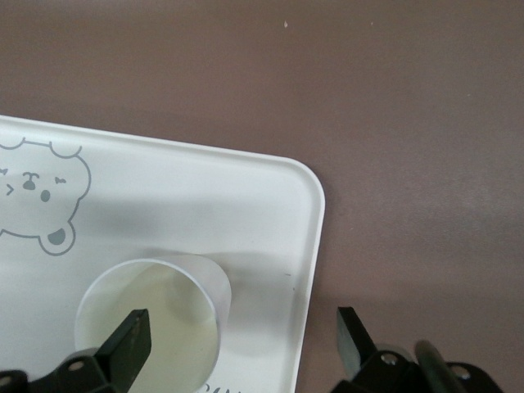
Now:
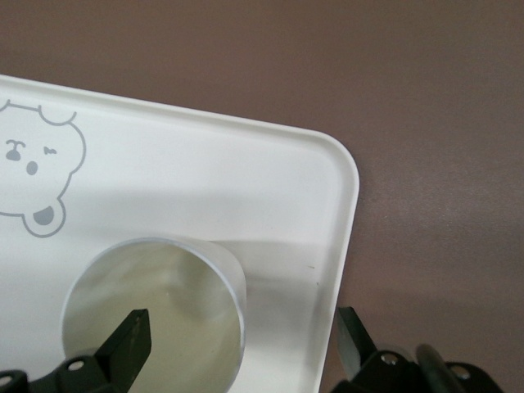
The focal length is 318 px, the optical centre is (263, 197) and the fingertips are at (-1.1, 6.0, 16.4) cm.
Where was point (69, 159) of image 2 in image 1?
[77, 187]
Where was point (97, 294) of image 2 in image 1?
[106, 302]
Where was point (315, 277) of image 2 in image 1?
[291, 283]
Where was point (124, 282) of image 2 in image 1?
[126, 293]
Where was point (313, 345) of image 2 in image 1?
[292, 341]
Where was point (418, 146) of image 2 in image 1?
[378, 166]
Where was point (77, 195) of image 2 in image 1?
[85, 218]
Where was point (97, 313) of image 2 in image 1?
[104, 319]
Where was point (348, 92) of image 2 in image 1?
[315, 121]
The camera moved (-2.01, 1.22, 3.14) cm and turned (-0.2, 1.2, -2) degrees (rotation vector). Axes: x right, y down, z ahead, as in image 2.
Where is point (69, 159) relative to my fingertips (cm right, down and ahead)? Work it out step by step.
Match in image 1: (77, 187)
Lens distortion: small
Corrected for the turn = (77, 187) rotated by (0.2, -1.2, 2) degrees = (68, 179)
Disparity in y = 179 - 159 = 20 px
Pixels from centre = 179 - 197 = -18 px
Depth = (focal length · move down - pixels from centre · move ahead) / disparity = (318 · 1.22 - (-18) · 3.14) / 20 = (387.96 - (-56.52)) / 20 = 444.48 / 20 = 22.2 cm
Right of the camera ≈ -13.8 cm
Down from the camera ≈ -2.7 cm
Offset = (right, down, depth) - fingertips = (-13.8, -2.7, 22.2) - (-1.1, 6.0, 16.4) = (-12.7, -8.7, 5.8) cm
Is that point where the fingertips would close? no
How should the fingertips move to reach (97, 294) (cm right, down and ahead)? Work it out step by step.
Match in image 1: (106, 302)
Lens distortion: small
Corrected for the turn = (106, 302) rotated by (0.2, -1.2, 2) degrees = (94, 296)
Disparity in x = 94 - 97 = -3 px, too small to triangulate
Depth by eye ≈ 15.1 cm
Right of the camera = (x - centre x) · depth / focal length = (97 - 263) · 15.1 / 318 = -7.9 cm
Down from the camera = (y - centre y) · depth / focal length = (294 - 197) · 15.1 / 318 = 4.6 cm
Offset = (right, down, depth) - fingertips = (-7.9, 4.6, 15.1) - (-1.1, 6.0, 16.4) = (-6.8, -1.4, -1.3) cm
Is that point where the fingertips would close? no
